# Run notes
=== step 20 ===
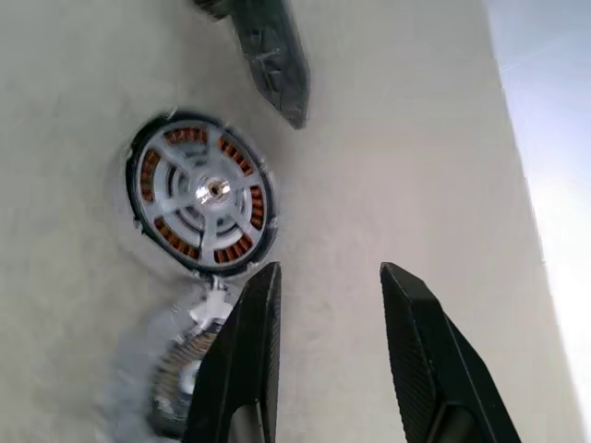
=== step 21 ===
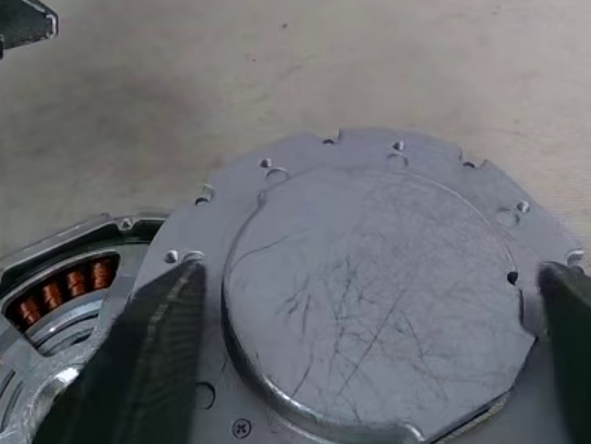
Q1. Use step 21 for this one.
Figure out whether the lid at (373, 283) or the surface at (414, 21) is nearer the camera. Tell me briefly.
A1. The lid at (373, 283) is the nearer one.

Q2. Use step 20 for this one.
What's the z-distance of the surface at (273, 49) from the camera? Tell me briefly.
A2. That's 18.1 cm.

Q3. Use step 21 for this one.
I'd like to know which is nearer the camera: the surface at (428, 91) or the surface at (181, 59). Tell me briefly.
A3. The surface at (428, 91) sits closer.

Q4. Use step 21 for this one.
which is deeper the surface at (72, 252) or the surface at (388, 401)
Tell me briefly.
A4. The surface at (72, 252) sits farther back.

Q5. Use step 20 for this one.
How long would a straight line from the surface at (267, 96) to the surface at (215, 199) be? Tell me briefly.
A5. I'd say 6.2 cm.

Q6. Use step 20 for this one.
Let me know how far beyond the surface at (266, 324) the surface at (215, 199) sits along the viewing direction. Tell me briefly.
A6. Around 12.5 cm deeper.

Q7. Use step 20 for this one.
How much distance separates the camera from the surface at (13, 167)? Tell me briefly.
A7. Looks like 17.0 cm.

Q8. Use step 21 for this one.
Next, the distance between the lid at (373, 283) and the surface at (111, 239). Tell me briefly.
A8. Roughly 7.2 cm in a straight line.

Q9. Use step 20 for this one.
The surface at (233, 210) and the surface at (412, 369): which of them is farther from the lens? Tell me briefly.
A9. I'd go with the surface at (233, 210).

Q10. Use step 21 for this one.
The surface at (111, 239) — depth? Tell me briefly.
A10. That's 14.3 cm.

